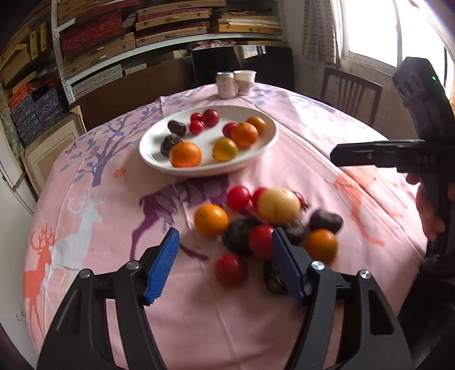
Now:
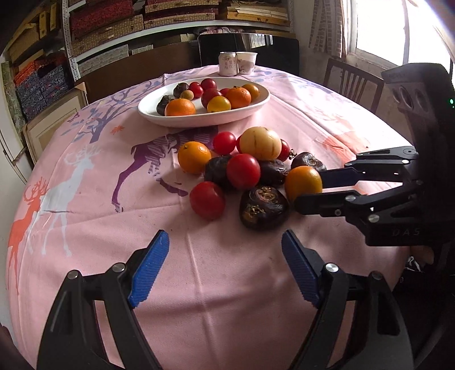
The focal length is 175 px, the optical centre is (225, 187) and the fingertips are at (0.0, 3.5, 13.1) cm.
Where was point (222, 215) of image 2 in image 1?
[246, 280]
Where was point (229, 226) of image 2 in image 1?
[253, 290]
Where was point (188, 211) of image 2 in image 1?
[212, 278]
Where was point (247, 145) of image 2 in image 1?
[267, 211]
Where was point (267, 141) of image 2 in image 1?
[286, 206]
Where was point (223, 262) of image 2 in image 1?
[250, 323]
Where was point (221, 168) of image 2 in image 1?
[240, 236]
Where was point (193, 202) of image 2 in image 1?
[218, 274]
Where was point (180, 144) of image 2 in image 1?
[191, 196]
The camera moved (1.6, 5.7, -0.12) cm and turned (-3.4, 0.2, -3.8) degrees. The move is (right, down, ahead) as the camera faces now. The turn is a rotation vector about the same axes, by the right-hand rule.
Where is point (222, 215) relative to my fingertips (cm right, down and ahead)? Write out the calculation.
Match in image 1: (246, 280)
Lens distortion: too large to triangulate
Depth by eye ≈ 15.8 cm
Right of the camera = (x - centre x) × depth / focal length = (222 - 225) × 15.8 / 175 = -0.3 cm
Down from the camera = (y - centre y) × depth / focal length = (215 - 187) × 15.8 / 175 = 2.5 cm
From the fingertips = (right, down, depth) - fingertips = (-0.3, 2.5, 15.8) - (0.0, 3.5, 13.1) = (-0.3, -1.0, 2.7) cm
Between the fingers? no
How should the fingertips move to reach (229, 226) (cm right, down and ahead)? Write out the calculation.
Match in image 1: (253, 290)
Lens distortion: too large to triangulate
Depth by eye ≈ 15.1 cm
Right of the camera = (x - centre x) × depth / focal length = (229 - 225) × 15.1 / 175 = 0.3 cm
Down from the camera = (y - centre y) × depth / focal length = (226 - 187) × 15.1 / 175 = 3.4 cm
From the fingertips = (right, down, depth) - fingertips = (0.3, 3.4, 15.1) - (0.0, 3.5, 13.1) = (0.3, -0.1, 2.0) cm
Between the fingers? no
